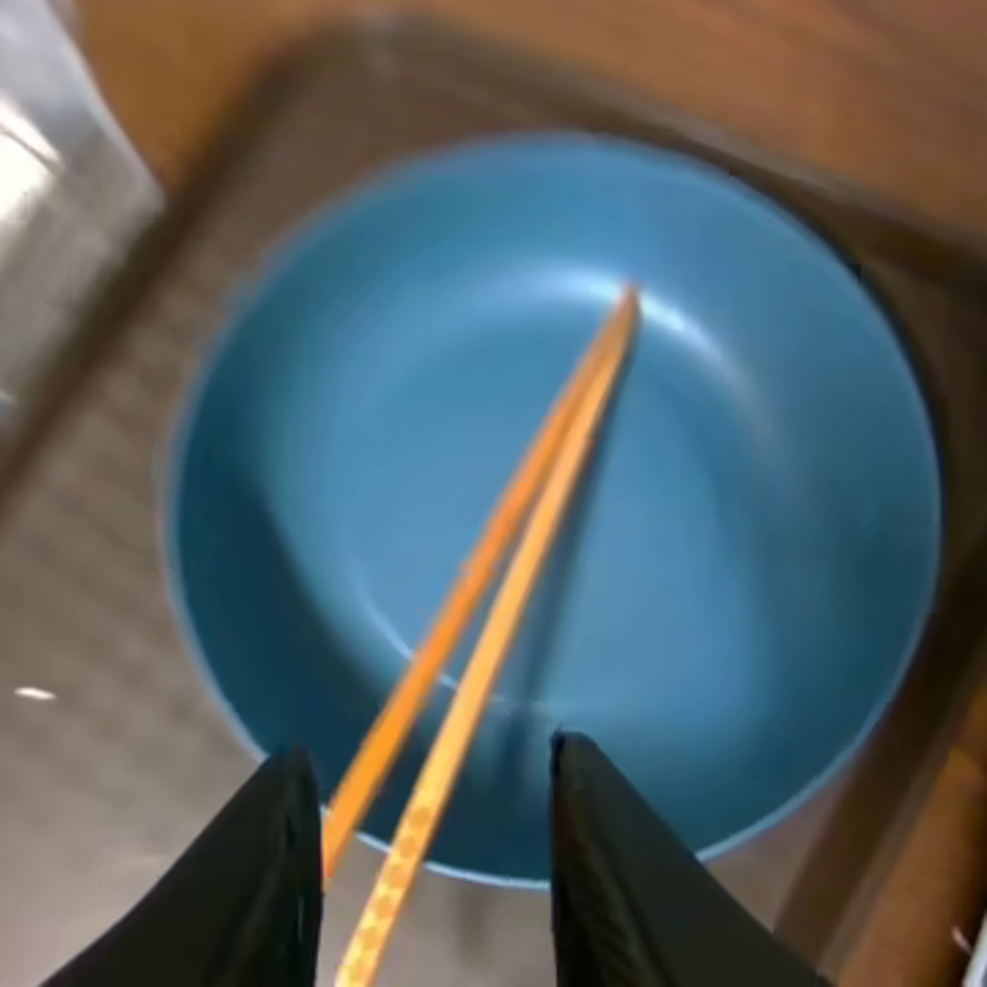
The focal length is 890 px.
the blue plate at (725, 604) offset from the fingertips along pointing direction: 15cm
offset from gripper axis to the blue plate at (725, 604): right by 9cm and down by 7cm
